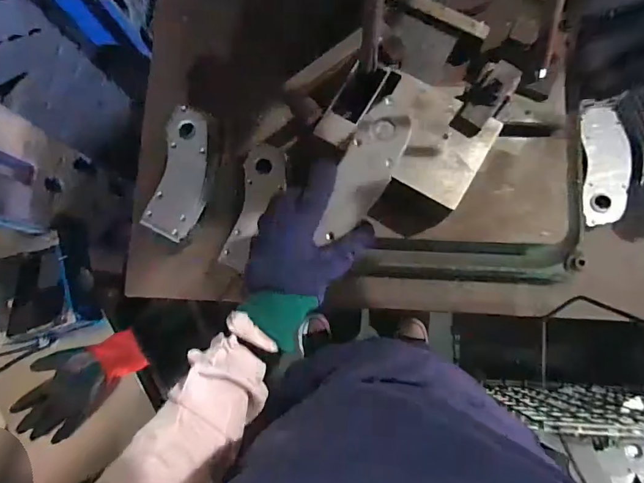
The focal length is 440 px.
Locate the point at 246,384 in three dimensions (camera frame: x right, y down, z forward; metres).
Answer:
(-0.069, 0.131, 0.405)

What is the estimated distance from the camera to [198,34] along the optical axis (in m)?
0.669

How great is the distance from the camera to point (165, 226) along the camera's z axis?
0.593 m

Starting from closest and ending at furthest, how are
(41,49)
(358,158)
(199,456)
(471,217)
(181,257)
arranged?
(199,456) < (358,158) < (471,217) < (181,257) < (41,49)

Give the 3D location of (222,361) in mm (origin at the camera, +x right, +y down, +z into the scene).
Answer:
(-90, 108, 398)

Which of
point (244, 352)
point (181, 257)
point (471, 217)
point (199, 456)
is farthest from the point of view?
point (181, 257)

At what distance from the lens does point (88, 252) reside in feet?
2.385

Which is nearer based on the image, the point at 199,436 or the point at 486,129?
the point at 199,436

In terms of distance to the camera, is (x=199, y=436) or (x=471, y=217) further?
(x=471, y=217)

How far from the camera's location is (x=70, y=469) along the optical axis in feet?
2.320

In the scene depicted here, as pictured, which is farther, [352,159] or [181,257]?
[181,257]

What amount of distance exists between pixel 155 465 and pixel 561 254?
50.9 centimetres

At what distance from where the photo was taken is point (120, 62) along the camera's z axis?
93.6cm

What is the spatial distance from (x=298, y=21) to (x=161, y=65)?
220 millimetres

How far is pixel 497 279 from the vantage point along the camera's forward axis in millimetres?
568

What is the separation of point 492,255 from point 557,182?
127 mm

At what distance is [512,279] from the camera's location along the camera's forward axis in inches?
22.30

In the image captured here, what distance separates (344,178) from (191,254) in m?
0.360

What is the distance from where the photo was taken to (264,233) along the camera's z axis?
452 millimetres

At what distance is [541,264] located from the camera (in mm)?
560

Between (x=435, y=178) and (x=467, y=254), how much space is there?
12.3cm

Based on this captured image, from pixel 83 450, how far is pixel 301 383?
0.524 metres

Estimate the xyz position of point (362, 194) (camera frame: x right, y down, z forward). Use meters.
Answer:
(0.042, -0.048, 0.452)
